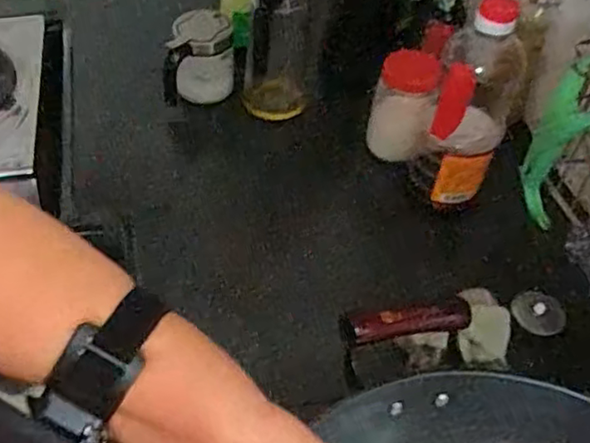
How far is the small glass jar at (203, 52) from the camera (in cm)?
82.4
